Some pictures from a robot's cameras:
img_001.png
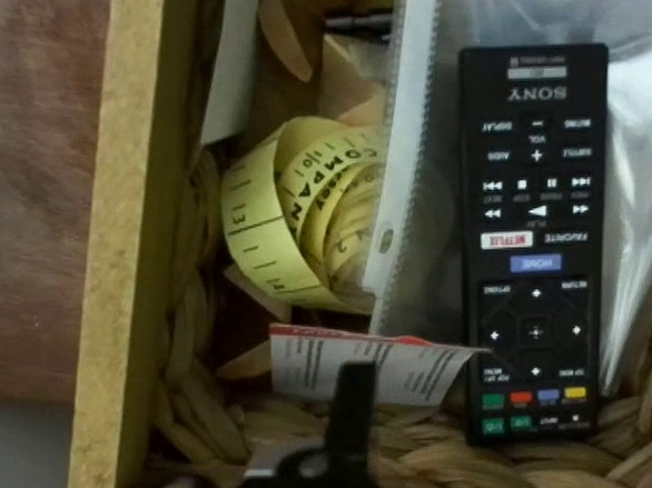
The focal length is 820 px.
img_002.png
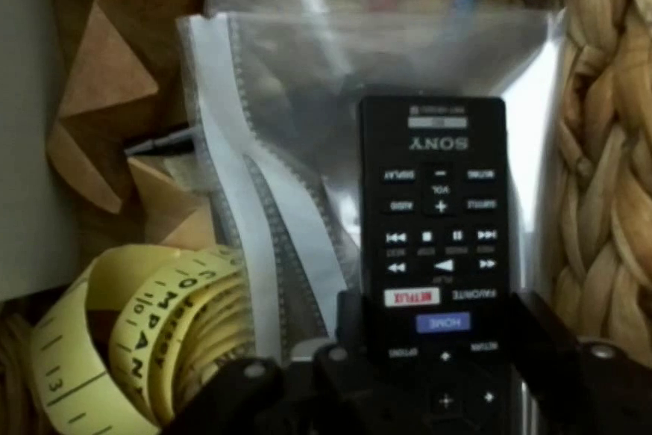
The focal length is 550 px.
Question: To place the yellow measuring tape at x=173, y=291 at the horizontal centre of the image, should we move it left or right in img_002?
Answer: Right

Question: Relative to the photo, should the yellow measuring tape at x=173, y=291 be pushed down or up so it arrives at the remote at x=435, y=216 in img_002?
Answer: Up

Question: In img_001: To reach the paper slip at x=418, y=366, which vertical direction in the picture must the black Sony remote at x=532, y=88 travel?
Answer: Down

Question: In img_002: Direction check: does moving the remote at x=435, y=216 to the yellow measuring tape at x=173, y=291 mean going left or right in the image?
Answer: Left

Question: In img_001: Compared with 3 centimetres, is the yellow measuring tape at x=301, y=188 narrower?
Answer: No

